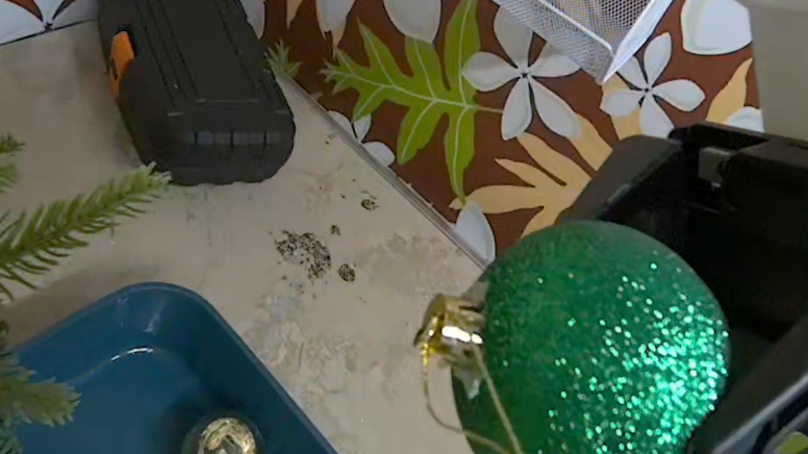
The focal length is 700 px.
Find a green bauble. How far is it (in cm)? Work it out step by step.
Position in the image: (605, 327)
Endpoints: (508, 416), (723, 318)
Size in pixels = √((723 - 508)² + (416 - 318)²) = 236 px
True size ≈ 4.4 cm
Depth = focal length × true size / size in pixels = 700 × 4.4 / 236 = 13.1 cm
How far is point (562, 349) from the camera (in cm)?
12.6
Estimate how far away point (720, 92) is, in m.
0.65
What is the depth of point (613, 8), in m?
0.67
